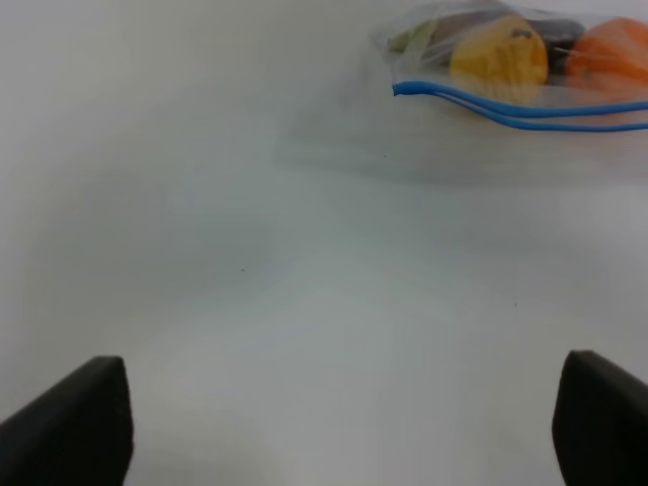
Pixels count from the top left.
For a straight-on approach to the bag at 528,68, shift the end effector 15 cm right and 2 cm up.
Lining my fingers up with the blue zip strip at 489,103 takes a sideways move of 13 cm right.
The lateral shift required before the jaws line up with the fruit at 498,63 is 13 cm right.
Along where the gripper points, the separation between its tips and the fruit at 498,63 is 40 cm.
